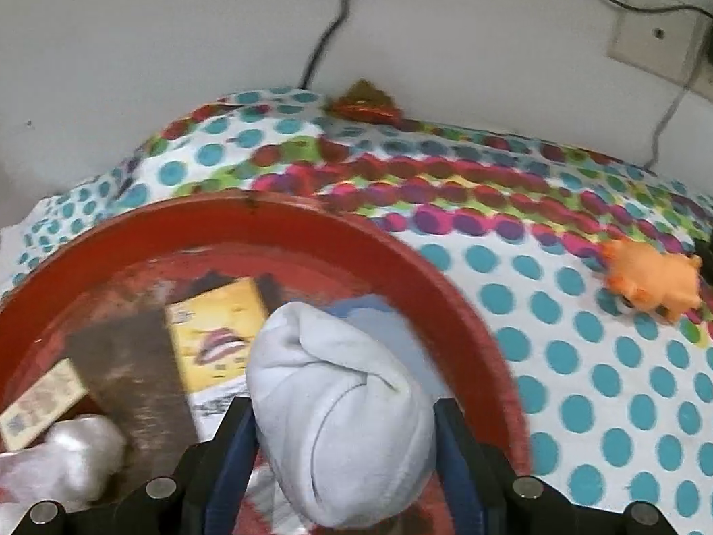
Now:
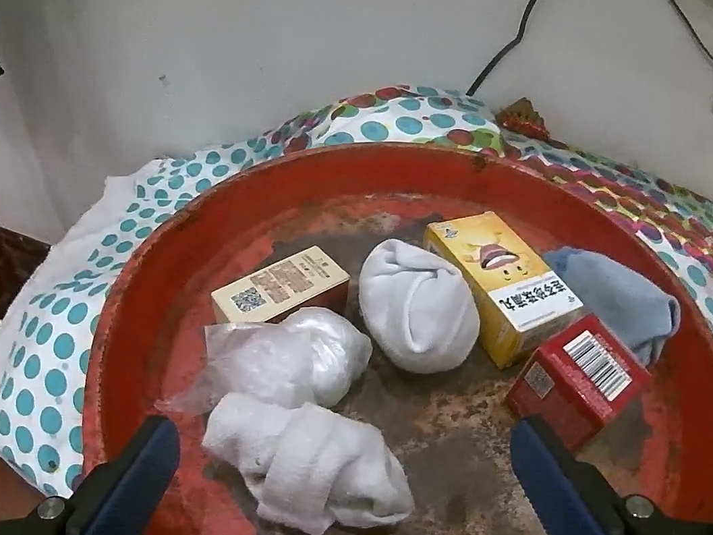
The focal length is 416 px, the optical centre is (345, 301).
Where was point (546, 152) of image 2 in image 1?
[389, 140]
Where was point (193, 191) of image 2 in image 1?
[70, 233]
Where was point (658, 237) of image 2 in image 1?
[519, 233]
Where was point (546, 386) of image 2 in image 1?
hidden
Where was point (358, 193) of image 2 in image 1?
[143, 260]
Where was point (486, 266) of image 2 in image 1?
[202, 360]
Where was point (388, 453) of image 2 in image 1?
out of view
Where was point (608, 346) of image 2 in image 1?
hidden
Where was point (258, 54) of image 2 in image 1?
[98, 88]
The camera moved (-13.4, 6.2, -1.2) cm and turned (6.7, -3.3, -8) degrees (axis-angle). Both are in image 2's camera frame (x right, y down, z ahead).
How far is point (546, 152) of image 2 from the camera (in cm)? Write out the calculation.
Match in image 1: (389, 140)
Lens distortion: too large to triangulate
Estimated depth: about 38.0 cm
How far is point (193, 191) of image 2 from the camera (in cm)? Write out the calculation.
Match in image 1: (70, 233)
Lens distortion: too large to triangulate
Estimated depth: about 52.1 cm
